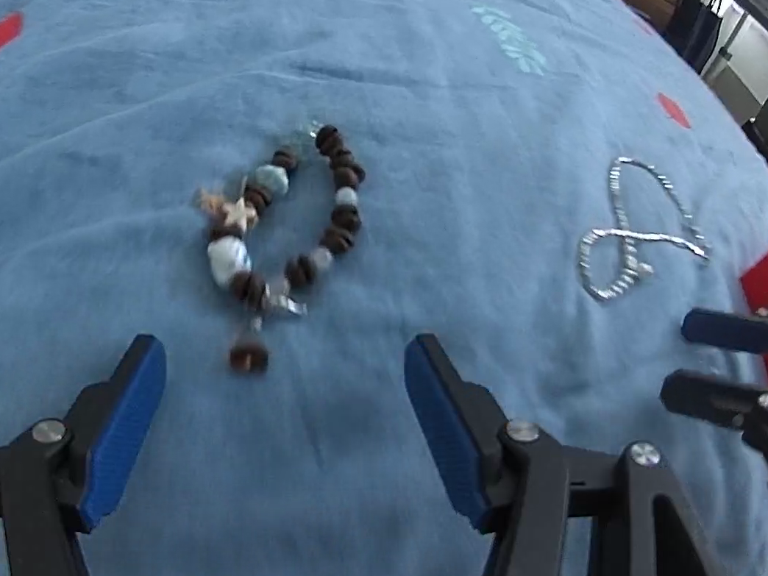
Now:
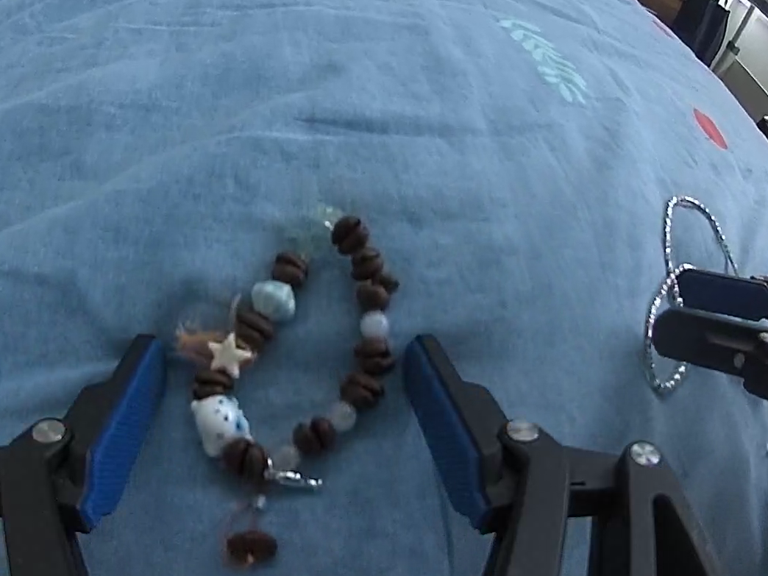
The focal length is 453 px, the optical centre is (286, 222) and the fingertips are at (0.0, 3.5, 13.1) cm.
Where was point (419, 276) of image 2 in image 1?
[383, 175]
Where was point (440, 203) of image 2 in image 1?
[400, 130]
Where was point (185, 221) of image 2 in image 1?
[207, 125]
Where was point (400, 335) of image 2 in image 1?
[366, 211]
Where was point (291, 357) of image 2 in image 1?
[284, 222]
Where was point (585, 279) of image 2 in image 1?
[523, 196]
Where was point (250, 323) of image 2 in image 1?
[255, 190]
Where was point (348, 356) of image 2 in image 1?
[326, 218]
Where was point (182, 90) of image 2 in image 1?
[203, 45]
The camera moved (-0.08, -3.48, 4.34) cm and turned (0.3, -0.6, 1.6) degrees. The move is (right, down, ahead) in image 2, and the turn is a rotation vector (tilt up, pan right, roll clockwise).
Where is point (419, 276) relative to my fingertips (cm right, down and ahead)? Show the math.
In image 1: (383, 175)
Lens distortion: small
Corrected for the turn = (383, 175) rotated by (-0.3, 0.6, -1.6) degrees = (387, 175)
Parallax in y = 175 - 276 = -101 px
Pixels from centre = 175 - 222 = -47 px
Depth = (focal length · move down - pixels from centre · move ahead) / parallax = (453 · (-3.48) - (-47) · 4.34) / (-101) = (-1576.44 - (-203.98)) / (-101) = -1372.46 / (-101) = 13.6 cm
Right of the camera ≈ 4.2 cm
Down from the camera ≈ 1.7 cm
From the fingertips = (right, down, depth) - fingertips = (4.2, 1.7, 13.6) - (0.0, 3.5, 13.1) = (4.2, -1.8, 0.5) cm
Between the fingers? maybe
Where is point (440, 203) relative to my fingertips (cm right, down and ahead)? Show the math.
In image 1: (400, 130)
Lens distortion: small
Corrected for the turn = (400, 130) rotated by (-0.3, 0.6, -1.6) degrees = (402, 129)
Parallax in y = 129 - 203 = -74 px
Pixels from centre = 129 - 222 = -93 px
Depth = (focal length · move down - pixels from centre · move ahead) / parallax = (453 · (-3.48) - (-93) · 4.34) / (-74) = (-1576.44 - (-403.62)) / (-74) = -1172.82 / (-74) = 15.8 cm
Right of the camera ≈ 5.6 cm
Down from the camera ≈ -0.7 cm
From the fingertips = (right, down, depth) - fingertips = (5.6, -0.7, 15.8) - (0.0, 3.5, 13.1) = (5.6, -4.2, 2.7) cm
Between the fingers? no
